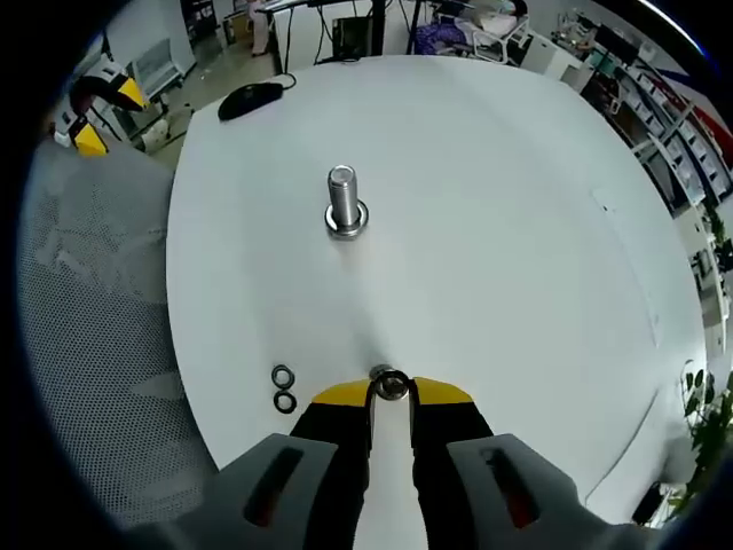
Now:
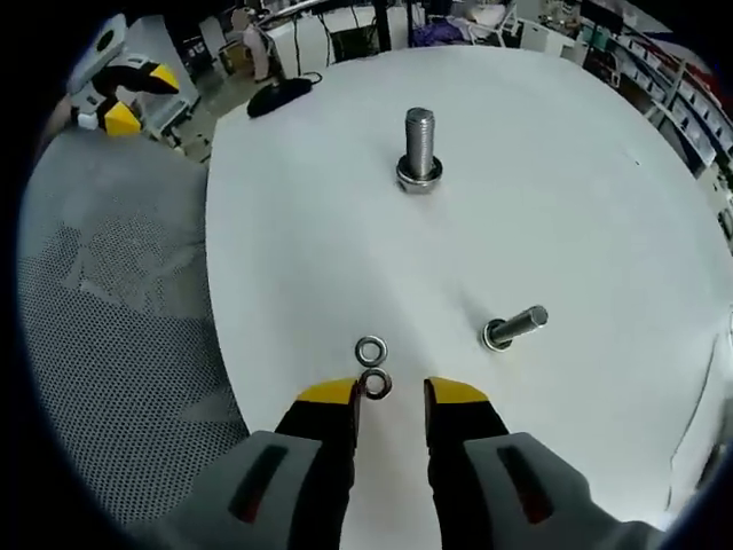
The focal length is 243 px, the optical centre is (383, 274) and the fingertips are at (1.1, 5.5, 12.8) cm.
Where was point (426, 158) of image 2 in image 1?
[350, 212]
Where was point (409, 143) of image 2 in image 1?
[334, 198]
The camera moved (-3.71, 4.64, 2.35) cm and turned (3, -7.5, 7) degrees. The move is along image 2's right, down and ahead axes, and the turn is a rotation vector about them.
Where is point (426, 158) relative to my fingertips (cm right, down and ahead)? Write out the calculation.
In image 1: (350, 212)
Lens distortion: too large to triangulate
Estimated depth ≈ 15.7 cm
Right of the camera ≈ 3.1 cm
Down from the camera ≈ -8.2 cm
From the fingertips = (right, down, depth) − fingertips = (3.1, -8.2, 15.7) − (1.1, 5.5, 12.8) = (2.0, -13.7, 2.9) cm
Would the fingertips close on that exact spot? no
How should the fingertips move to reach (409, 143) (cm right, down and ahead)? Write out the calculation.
In image 1: (334, 198)
Lens distortion: too large to triangulate
Estimated depth ≈ 14.8 cm
Right of the camera ≈ 1.8 cm
Down from the camera ≈ -8.9 cm
From the fingertips = (right, down, depth) − fingertips = (1.8, -8.9, 14.8) − (1.1, 5.5, 12.8) = (0.7, -14.4, 2.0) cm
Would the fingertips close on that exact spot? no
